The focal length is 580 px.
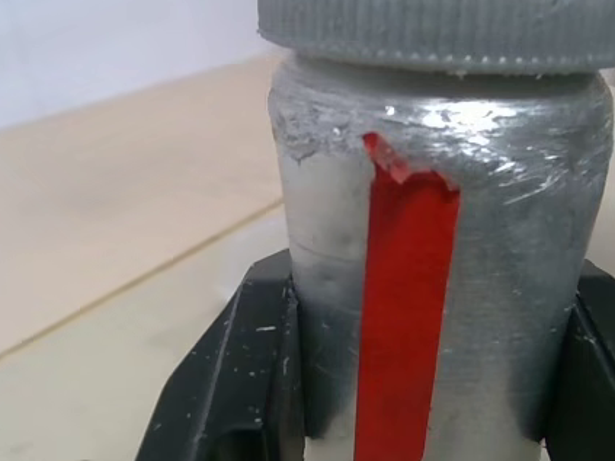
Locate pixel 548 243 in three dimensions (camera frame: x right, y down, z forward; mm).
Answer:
(27, 1, 62)

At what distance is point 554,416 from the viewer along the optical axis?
0.246 feet

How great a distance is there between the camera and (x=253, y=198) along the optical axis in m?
0.40

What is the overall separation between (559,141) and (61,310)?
0.28 m

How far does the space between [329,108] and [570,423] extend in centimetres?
5.0

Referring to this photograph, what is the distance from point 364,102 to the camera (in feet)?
0.20

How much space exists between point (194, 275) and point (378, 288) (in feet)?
0.86

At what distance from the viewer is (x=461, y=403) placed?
69 mm

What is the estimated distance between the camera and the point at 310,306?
2.93 inches

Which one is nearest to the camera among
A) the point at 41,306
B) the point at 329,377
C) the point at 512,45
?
the point at 512,45

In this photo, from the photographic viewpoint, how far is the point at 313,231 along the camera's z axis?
0.07 meters

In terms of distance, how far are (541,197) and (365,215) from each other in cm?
1.9

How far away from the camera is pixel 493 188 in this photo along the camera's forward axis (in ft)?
0.19

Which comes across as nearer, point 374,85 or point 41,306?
point 374,85

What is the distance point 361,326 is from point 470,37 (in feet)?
0.11

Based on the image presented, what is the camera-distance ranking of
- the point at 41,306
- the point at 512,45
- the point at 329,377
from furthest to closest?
the point at 41,306
the point at 329,377
the point at 512,45

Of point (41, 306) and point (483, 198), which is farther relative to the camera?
point (41, 306)

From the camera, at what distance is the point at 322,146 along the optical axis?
2.51 inches

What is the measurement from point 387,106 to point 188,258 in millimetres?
283

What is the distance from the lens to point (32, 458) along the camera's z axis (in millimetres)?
210

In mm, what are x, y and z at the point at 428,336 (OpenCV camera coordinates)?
(13, 12, 63)

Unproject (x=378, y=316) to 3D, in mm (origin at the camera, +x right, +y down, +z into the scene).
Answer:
(8, 9, 63)
